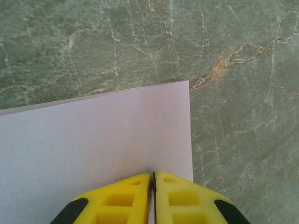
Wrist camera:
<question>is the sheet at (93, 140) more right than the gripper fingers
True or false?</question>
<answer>false</answer>
